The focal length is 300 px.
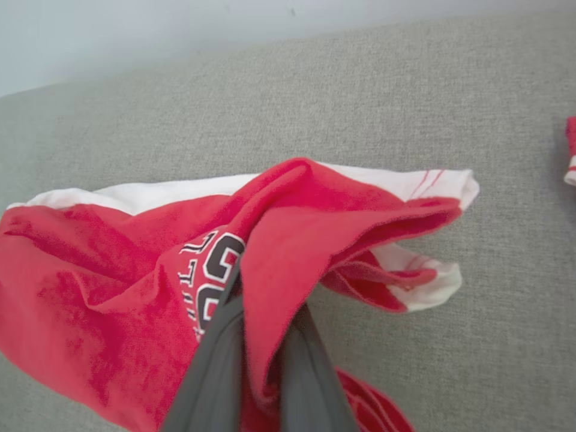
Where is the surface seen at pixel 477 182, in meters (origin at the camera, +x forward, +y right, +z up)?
(0.162, 0.099, 0.017)

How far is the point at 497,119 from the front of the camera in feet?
0.574

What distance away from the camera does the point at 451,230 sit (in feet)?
0.510

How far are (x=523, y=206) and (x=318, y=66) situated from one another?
174mm

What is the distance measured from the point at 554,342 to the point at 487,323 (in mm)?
25

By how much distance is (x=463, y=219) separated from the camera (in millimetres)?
156

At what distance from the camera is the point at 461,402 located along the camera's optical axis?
125 millimetres

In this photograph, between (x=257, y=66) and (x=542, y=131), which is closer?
(x=542, y=131)

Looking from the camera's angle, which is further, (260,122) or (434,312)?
(260,122)

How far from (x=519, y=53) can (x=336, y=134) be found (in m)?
0.122

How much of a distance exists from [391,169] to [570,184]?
0.273 ft

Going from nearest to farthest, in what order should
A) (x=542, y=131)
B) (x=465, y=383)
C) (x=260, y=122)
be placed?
1. (x=465, y=383)
2. (x=542, y=131)
3. (x=260, y=122)

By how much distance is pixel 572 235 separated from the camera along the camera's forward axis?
0.139 metres

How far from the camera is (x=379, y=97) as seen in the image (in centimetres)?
21.0

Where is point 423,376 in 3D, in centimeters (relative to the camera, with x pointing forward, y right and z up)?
(13.3, 6.2, -7.4)

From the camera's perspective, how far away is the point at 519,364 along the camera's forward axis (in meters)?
0.125

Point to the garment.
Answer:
(80, 270)

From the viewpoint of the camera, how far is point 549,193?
149 millimetres
